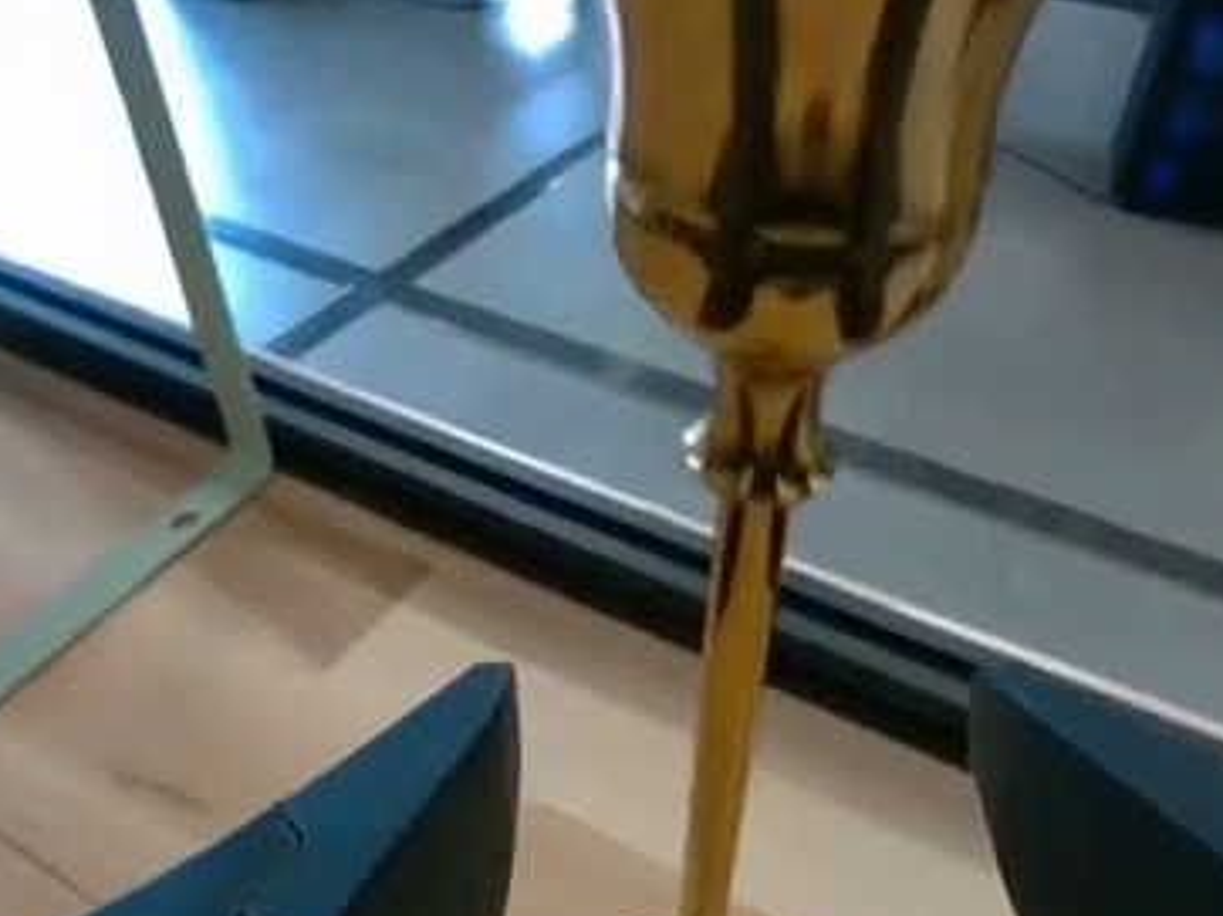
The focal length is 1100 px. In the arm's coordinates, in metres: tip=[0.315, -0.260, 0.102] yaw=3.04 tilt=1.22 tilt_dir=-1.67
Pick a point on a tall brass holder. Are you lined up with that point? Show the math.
Tall brass holder: at (819, 45)
Going straight down, the gripper lands: below the image
Offset right in the image ≈ -0.002 m
Offset up in the image ≈ -0.011 m, ignoring height (the point only appears above the landing spot because of the viewpoint)
Image right, in the arm's axes = (cos(yaw), sin(yaw)) = (cos(3.04), sin(3.04)) = (-0.995, 0.101)
Image up, in the arm's axes = (-sin(yaw), cos(yaw)) = (-0.101, -0.995)
Move = offset right × image right + offset up × image up = -0.002 × (-0.995, 0.101) + (-0.011) × (-0.101, -0.995) = (0.003, 0.011) m
New position = tip + move = (0.315, -0.260) + (0.003, 0.011) = (0.318, -0.249) m
Distance to move = √(0.003² + 0.011²) = 0.011 m
Lined up (within 0.02 m)? 0.011 < 0.02, so yes
